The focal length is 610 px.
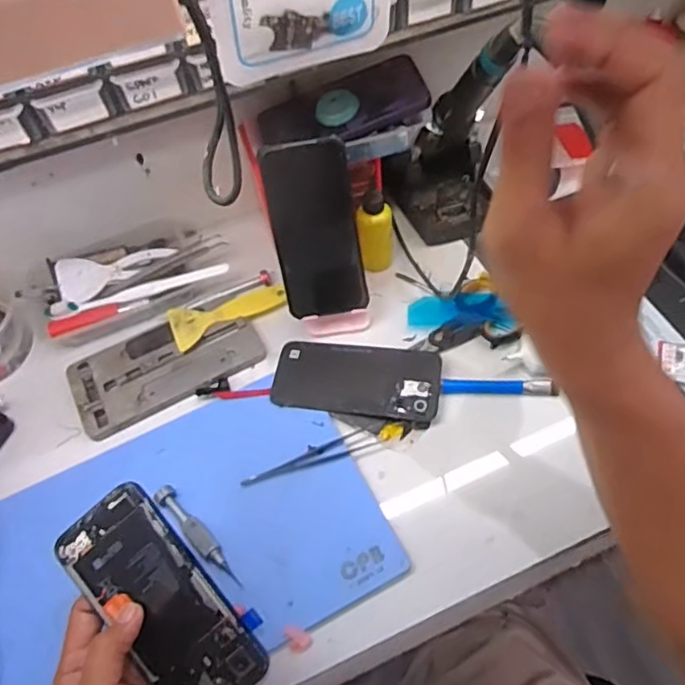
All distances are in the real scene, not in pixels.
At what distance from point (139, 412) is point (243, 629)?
24.4cm

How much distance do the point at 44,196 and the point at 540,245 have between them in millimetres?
530

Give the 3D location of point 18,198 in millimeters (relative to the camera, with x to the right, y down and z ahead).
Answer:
(-316, -141, 608)

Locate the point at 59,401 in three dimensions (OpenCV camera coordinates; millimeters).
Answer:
(-273, 56, 608)

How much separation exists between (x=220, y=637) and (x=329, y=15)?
38.2 centimetres

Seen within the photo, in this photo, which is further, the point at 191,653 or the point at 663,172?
the point at 191,653

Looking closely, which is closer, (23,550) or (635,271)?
(635,271)

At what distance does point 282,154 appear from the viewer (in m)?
0.538

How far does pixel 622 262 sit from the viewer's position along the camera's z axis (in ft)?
0.775

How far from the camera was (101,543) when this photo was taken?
43.6 cm

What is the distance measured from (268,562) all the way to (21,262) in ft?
1.338

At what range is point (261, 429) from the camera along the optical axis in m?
0.569

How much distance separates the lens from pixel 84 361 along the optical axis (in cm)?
62.4

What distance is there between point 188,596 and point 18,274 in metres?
0.414

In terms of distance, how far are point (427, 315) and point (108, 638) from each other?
38.7 centimetres

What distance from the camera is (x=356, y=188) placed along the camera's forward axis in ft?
1.974

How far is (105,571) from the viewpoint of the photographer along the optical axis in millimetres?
435

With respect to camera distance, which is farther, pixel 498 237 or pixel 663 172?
pixel 498 237

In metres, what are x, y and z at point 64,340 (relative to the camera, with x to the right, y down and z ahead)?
(-0.275, -0.003, 0.620)

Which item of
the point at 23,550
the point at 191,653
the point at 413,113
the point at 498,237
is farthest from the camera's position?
the point at 413,113

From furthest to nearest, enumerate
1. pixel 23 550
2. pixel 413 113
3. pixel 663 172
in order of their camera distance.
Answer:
1. pixel 413 113
2. pixel 23 550
3. pixel 663 172

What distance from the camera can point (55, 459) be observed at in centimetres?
57.6

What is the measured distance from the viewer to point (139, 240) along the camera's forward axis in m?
0.690
